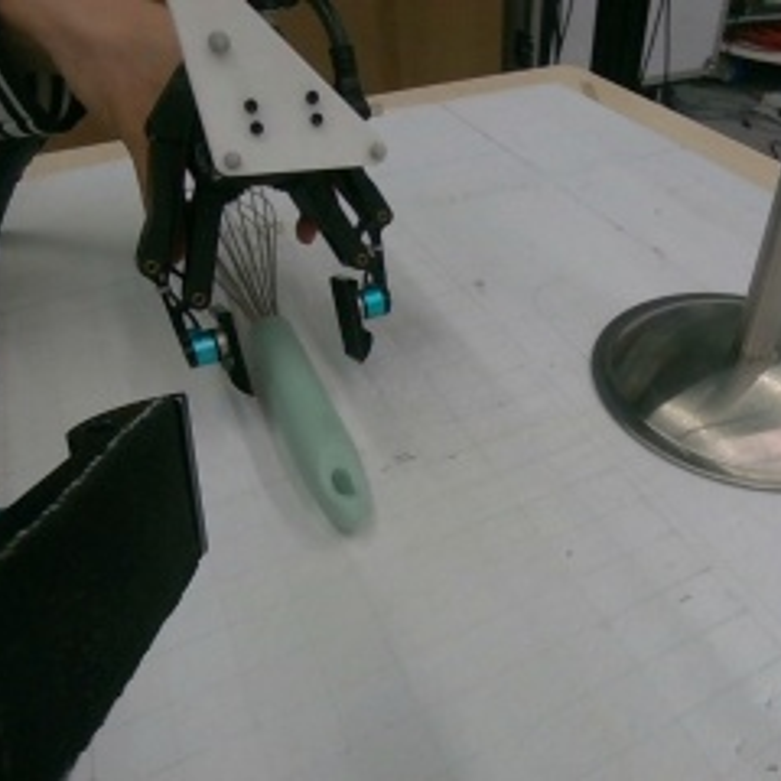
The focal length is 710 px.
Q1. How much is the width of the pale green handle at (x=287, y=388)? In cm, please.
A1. Maybe 2.4 centimeters.

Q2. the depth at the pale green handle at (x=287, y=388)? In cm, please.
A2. Looks like 30.9 centimeters.

